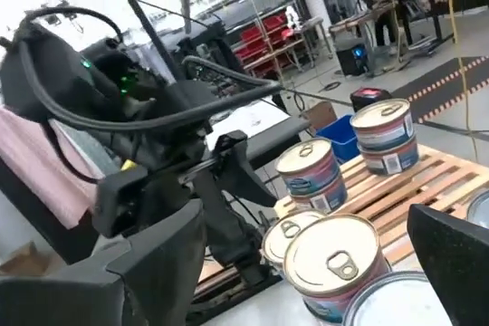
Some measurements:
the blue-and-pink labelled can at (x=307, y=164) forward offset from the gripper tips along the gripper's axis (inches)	10
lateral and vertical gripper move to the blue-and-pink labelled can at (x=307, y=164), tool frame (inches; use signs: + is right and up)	[1, -3]
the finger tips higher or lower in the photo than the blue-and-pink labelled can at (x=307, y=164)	lower
